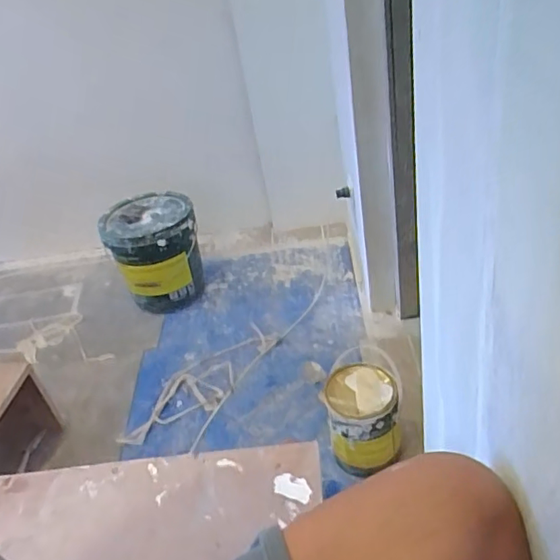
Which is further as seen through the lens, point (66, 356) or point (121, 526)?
point (66, 356)

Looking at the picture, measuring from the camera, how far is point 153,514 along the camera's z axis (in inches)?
22.75

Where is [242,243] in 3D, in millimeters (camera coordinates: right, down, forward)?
(-143, -140, 2049)

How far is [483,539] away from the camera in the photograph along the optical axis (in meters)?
0.38

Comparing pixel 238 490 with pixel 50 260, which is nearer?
pixel 238 490

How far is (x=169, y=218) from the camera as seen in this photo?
159.7 cm

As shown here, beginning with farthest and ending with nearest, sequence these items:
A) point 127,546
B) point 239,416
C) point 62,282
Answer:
point 62,282 > point 239,416 > point 127,546

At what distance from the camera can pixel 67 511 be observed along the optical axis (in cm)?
59.9

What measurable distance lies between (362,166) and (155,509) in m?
1.22

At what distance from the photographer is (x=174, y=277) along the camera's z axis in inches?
64.79

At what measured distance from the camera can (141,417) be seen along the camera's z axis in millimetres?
1435

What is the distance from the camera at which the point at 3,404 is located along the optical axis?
1.23m

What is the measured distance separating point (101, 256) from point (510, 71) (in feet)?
6.17

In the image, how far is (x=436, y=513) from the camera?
0.39 meters

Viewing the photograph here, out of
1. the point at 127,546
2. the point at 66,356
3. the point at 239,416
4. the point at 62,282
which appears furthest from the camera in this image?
the point at 62,282

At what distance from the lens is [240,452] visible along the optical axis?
61.6 centimetres

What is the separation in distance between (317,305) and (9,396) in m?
0.87

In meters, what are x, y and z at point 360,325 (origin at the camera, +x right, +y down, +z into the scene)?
(0.242, 0.136, 1.599)

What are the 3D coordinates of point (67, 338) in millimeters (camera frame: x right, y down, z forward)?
(-658, 181, 1684)

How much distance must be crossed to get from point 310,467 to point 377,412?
56.0 cm

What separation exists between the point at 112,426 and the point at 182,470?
3.016 feet

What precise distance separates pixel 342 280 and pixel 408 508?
1404 mm

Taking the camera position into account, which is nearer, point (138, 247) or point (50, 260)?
point (138, 247)
